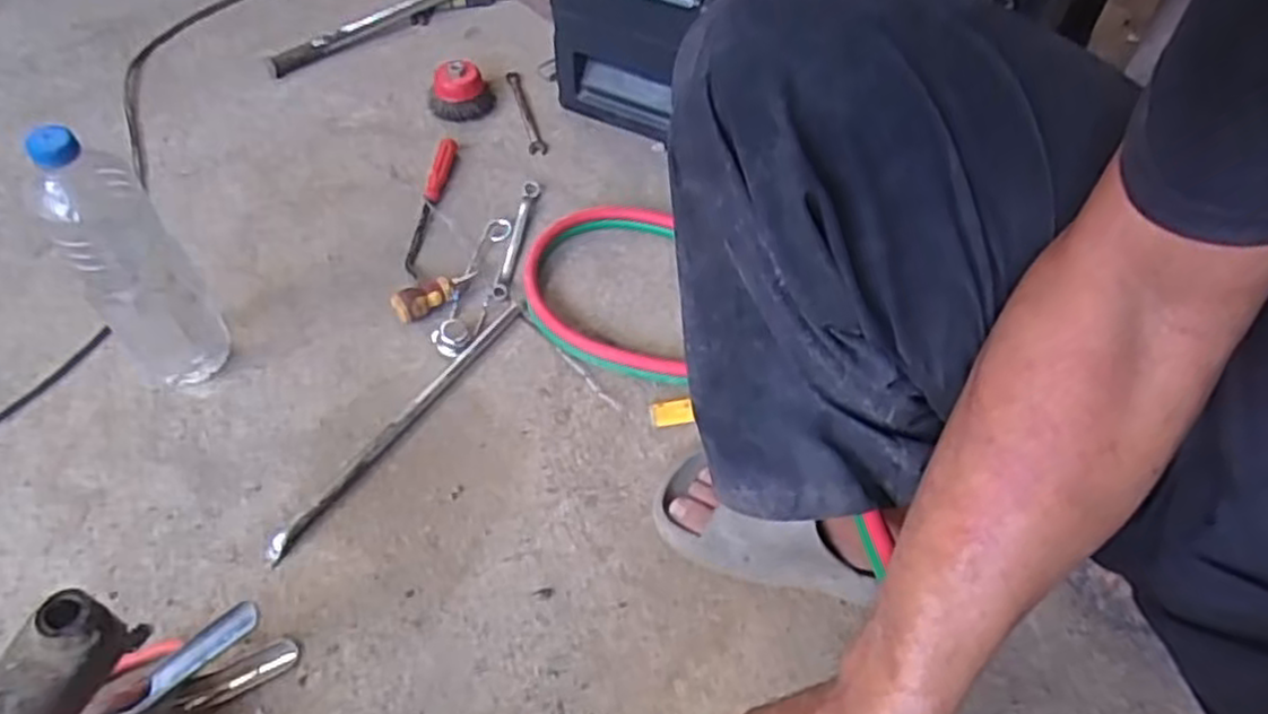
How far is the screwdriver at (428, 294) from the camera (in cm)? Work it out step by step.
Edges: (390, 302), (475, 275)
Physical size across the line of sight ~ 8.9 cm
Size in pixels = sqrt((475 - 390)**2 + (302 - 275)**2) = 89 px
Focal length ~ 840 px
Distance = focal length * physical size / size in pixels = 840 * 8.9 / 89 = 84.0 cm
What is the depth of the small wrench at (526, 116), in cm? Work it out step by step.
Edges: (512, 71), (540, 155)
Physical size across the line of sight ~ 10.9 cm
Size in pixels = sqrt((540 - 512)**2 + (155 - 71)**2) = 89 px
Distance = focal length * physical size / size in pixels = 840 * 10.9 / 89 = 102.9 cm
